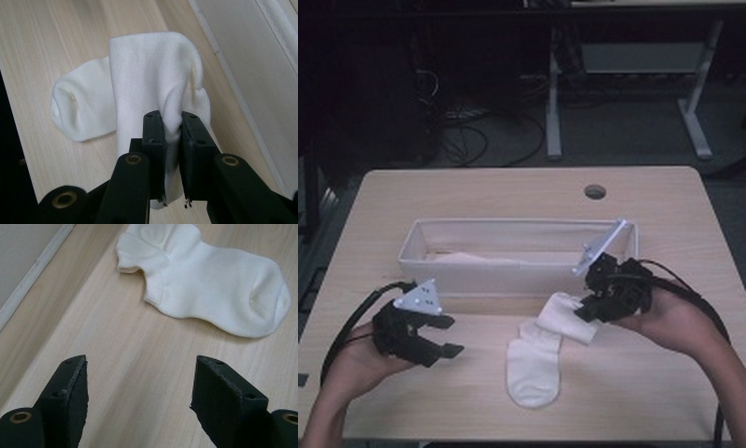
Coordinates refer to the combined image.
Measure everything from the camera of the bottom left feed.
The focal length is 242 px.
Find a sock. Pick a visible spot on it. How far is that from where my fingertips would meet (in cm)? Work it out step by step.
Where the fingertips would meet: pixel (140, 374), depth ≈ 11.4 cm
Sock: pixel (210, 283), depth ≈ 20.3 cm
Ahead = object depth − fingertip depth = 20.3 − 11.4 = 8.9 cm
Right of the fingertips ≈ 6.7 cm
Down from the fingertips ≈ -7.0 cm
Total distance = √(ahead² + right² + down²) = √(8.9² + 6.7² + (-7.0)²) = 13.2 cm
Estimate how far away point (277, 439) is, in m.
0.061
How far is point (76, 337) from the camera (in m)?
0.185
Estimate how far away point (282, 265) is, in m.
0.215
